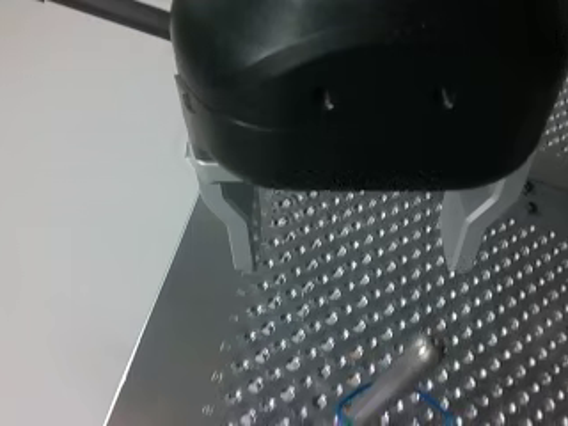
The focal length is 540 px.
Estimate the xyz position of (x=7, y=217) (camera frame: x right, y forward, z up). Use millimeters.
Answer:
(-180, 365, -3)

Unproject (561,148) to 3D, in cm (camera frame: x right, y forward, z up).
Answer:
(29.8, 56.8, 7.0)

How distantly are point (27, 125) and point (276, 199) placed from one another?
7.93 inches

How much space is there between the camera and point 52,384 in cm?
30.0

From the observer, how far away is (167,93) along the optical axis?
0.523 metres

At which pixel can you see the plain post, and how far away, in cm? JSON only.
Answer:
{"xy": [405, 366], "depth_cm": 18.9}

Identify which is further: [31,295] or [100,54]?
[100,54]

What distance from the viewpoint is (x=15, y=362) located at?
0.992 ft

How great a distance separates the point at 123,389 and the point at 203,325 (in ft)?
0.194

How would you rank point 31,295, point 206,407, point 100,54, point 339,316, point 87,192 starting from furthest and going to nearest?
point 100,54, point 87,192, point 339,316, point 31,295, point 206,407

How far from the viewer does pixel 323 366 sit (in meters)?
0.339

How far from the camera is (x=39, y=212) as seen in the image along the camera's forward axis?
375 millimetres

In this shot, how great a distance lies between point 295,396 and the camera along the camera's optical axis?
322mm

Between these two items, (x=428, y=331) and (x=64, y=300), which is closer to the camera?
(x=64, y=300)

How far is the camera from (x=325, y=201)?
0.432 m

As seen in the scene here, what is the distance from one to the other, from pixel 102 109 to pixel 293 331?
0.265m

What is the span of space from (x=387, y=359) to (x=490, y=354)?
80 millimetres

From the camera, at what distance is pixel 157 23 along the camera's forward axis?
591mm
